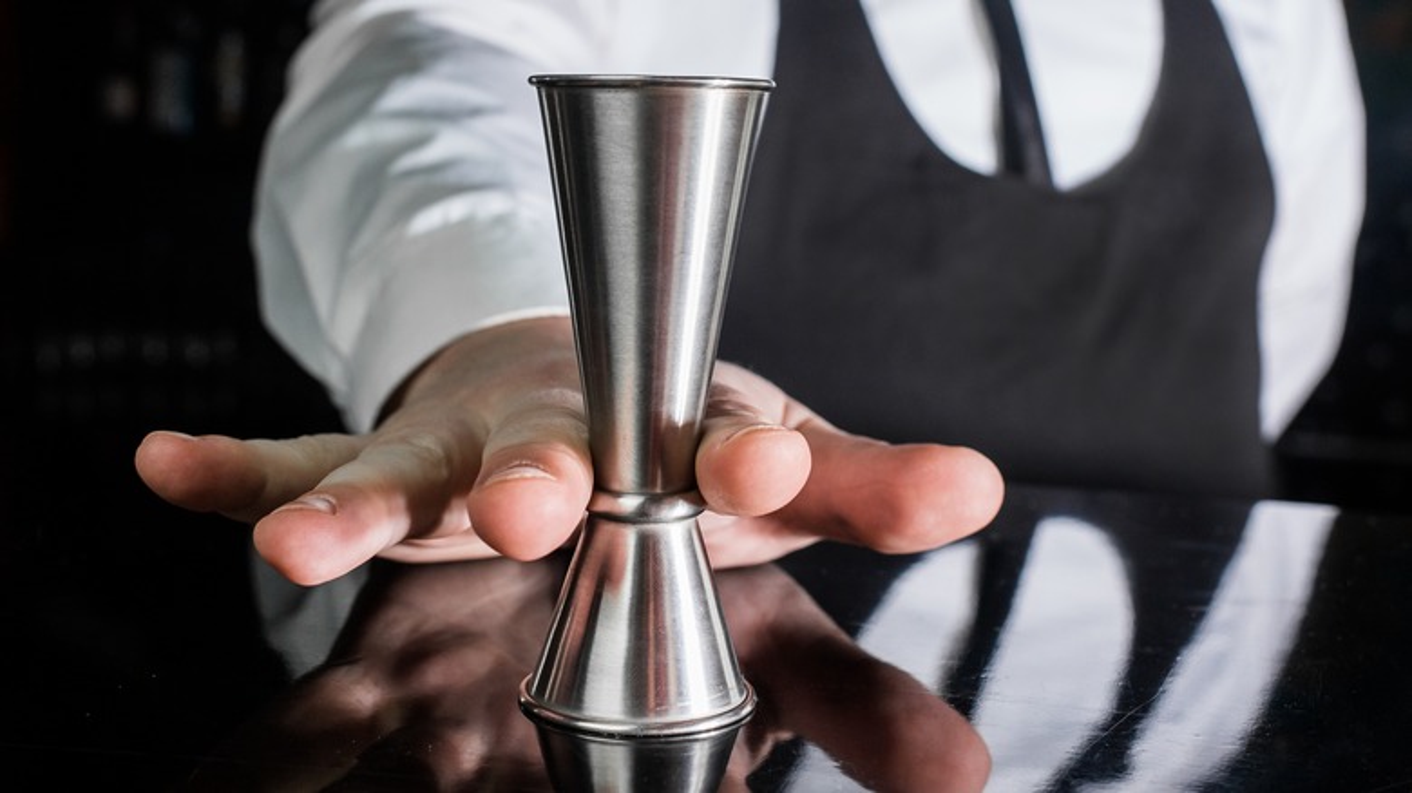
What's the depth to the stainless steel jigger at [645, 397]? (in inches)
It's roughly 16.3 inches from the lens.
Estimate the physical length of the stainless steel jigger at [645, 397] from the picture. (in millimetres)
I make the stainless steel jigger at [645, 397] about 112 millimetres.
